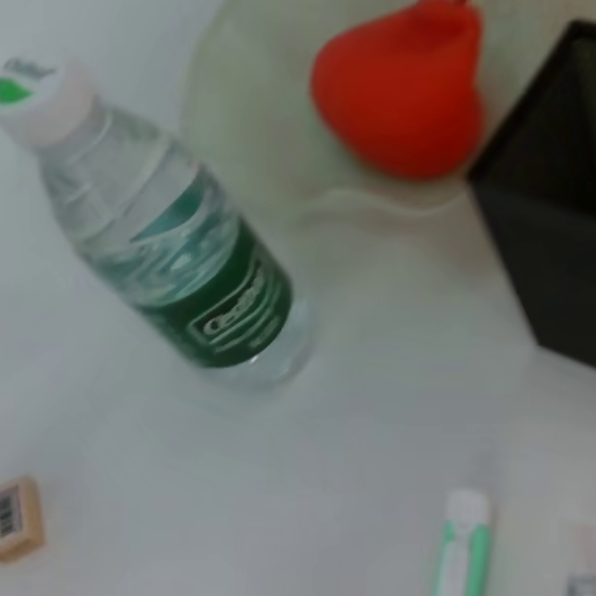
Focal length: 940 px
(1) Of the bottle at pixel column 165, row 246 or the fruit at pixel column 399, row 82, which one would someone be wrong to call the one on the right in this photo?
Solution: the bottle
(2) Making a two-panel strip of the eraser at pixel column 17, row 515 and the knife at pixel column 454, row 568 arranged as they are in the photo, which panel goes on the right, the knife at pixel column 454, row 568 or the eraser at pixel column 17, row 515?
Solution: the knife
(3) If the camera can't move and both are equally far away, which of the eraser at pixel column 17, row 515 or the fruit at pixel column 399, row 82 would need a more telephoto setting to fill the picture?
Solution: the eraser
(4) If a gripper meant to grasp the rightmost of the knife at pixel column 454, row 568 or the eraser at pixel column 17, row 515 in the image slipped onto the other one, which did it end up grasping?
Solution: the eraser
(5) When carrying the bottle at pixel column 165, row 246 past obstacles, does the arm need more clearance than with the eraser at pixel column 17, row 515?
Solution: yes
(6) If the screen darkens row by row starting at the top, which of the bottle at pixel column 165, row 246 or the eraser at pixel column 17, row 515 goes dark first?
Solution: the bottle
